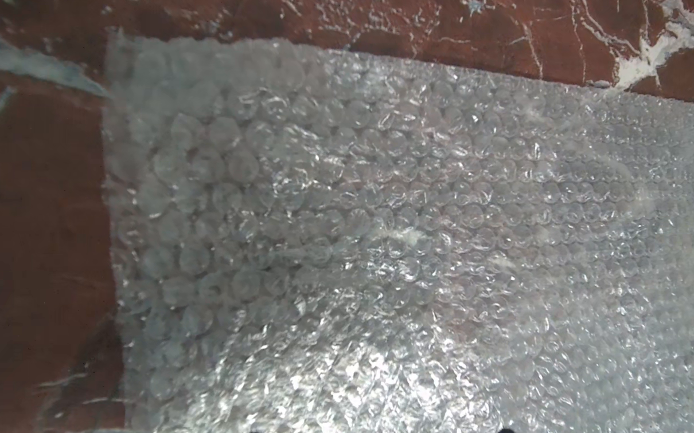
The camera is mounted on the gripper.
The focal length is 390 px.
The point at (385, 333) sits 15.3 cm from the camera.
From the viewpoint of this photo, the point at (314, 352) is 14.4 cm away.
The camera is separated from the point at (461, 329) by 16.4 cm.
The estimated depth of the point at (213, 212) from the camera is 13.4 cm.
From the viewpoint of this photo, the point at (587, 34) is 18.7 cm away.
